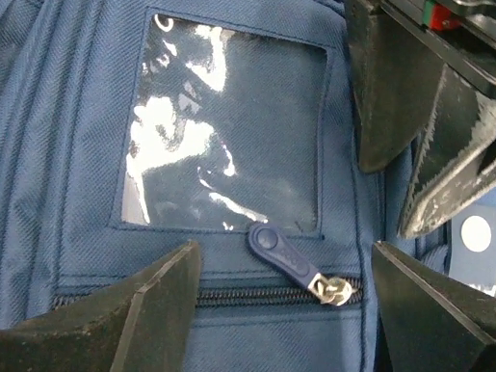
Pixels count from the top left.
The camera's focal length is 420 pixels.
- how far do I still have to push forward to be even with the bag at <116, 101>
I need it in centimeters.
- Around 3.3 centimeters.
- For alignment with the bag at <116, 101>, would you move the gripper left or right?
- Left.
